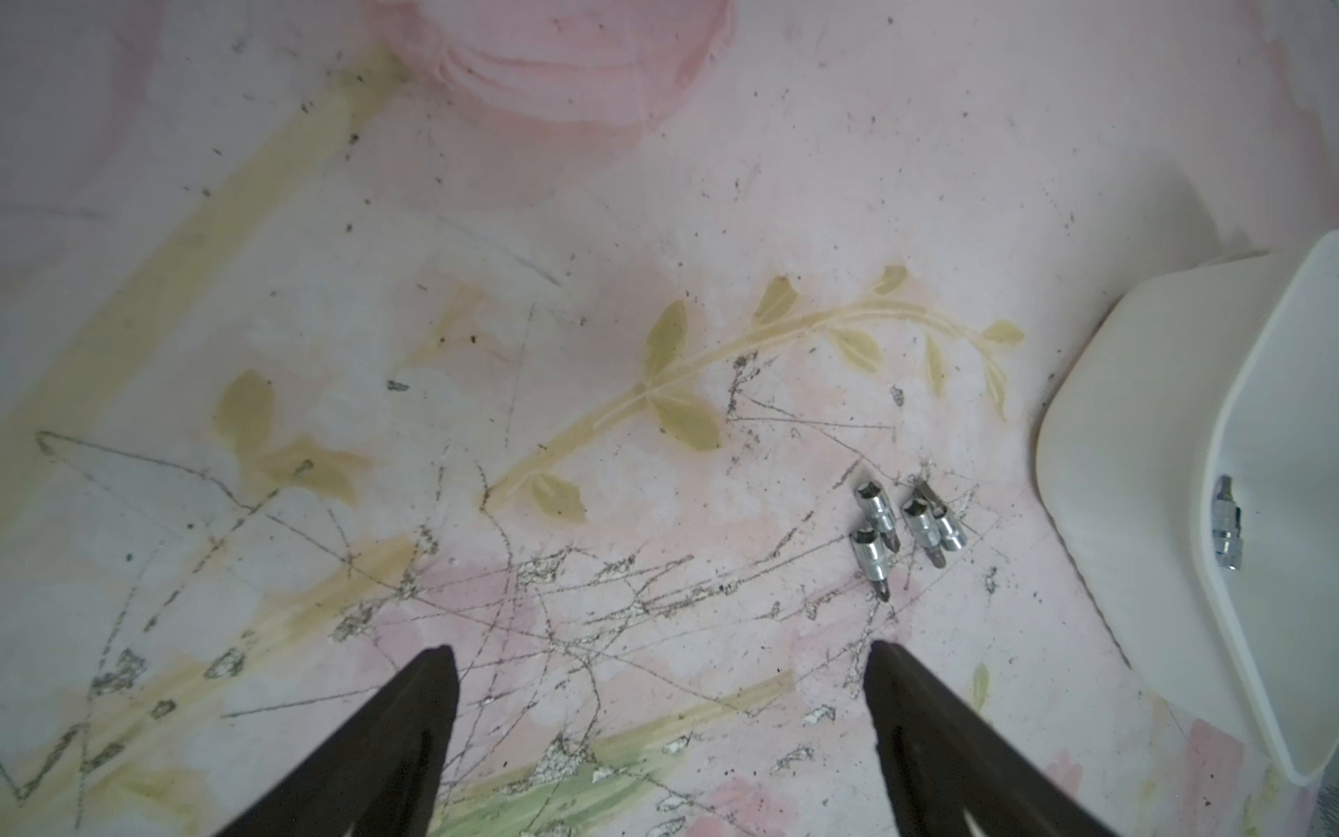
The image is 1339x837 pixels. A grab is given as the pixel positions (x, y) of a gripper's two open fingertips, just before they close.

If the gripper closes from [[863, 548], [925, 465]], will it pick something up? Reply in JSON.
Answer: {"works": false, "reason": "slips"}

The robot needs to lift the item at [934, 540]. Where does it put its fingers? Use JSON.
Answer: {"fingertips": [[904, 566], [955, 488]]}

